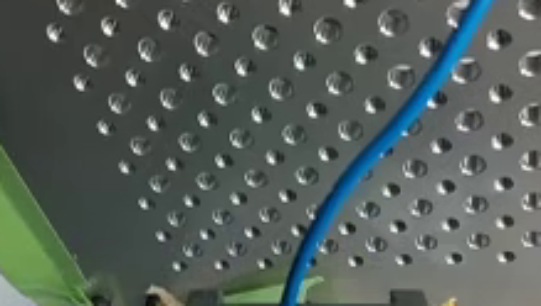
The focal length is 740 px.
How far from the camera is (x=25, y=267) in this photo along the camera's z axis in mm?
351

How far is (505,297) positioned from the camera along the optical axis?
1.007 ft

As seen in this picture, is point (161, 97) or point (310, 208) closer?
point (161, 97)

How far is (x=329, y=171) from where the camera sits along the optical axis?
10.85 inches

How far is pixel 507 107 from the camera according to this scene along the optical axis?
0.799ft

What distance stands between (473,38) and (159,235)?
0.521 feet

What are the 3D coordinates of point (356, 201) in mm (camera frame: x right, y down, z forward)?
(33, 18, 284)

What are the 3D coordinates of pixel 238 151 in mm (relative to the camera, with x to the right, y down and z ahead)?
(-12, 0, 277)

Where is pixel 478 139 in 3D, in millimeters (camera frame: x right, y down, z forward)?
(71, -5, 254)

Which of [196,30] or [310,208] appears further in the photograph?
[310,208]

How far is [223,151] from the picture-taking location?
278 mm

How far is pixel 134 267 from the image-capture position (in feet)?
1.11

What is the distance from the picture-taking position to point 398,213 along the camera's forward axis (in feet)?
0.93

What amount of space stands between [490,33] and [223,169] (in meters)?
0.11

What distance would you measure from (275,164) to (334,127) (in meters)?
0.03

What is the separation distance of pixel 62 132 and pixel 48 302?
123mm

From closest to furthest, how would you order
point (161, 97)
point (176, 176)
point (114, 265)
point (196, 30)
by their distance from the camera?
point (196, 30)
point (161, 97)
point (176, 176)
point (114, 265)

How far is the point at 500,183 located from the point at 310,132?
72 millimetres

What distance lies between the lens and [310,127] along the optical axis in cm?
26.3

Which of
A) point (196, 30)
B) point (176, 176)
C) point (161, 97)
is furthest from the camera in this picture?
point (176, 176)

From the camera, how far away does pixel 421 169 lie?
0.27 metres

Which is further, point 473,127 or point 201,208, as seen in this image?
point 201,208

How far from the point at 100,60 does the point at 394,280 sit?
14.9 centimetres
